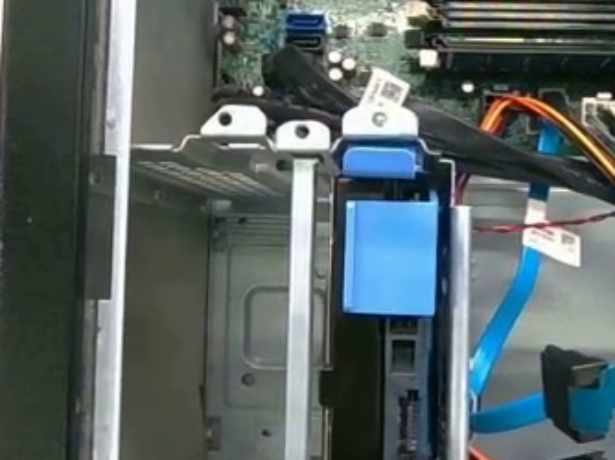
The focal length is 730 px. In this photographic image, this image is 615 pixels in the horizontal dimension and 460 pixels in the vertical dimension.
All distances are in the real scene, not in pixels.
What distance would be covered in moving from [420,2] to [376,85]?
74 millimetres

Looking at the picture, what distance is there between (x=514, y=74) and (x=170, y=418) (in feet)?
0.624

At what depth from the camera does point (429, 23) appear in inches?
11.72

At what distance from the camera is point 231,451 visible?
0.326 meters

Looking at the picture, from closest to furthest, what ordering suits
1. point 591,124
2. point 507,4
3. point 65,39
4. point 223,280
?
1. point 65,39
2. point 591,124
3. point 507,4
4. point 223,280

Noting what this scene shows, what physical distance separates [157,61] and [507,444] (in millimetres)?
214

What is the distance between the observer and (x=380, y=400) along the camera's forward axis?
17.1 centimetres

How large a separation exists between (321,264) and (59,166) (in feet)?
0.203

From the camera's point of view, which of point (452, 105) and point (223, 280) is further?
point (223, 280)

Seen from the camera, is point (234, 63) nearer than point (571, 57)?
No

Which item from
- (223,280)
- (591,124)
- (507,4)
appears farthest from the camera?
(223,280)

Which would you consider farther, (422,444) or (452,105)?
(452,105)

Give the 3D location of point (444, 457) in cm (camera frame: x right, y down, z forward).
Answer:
(3.3, 5.5, 17.5)

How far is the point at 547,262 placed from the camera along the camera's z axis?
1.035ft

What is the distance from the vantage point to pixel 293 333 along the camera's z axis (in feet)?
0.567

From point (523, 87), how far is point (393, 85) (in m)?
0.087

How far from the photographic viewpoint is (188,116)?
10.71 inches

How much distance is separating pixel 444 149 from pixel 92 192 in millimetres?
121

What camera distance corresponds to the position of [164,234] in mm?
264

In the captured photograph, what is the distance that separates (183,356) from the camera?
28.7cm

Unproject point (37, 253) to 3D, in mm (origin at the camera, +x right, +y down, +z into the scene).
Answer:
(-57, 5, 161)

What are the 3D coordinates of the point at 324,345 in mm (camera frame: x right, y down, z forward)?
(4, 27, 173)

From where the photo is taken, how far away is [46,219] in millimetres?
161
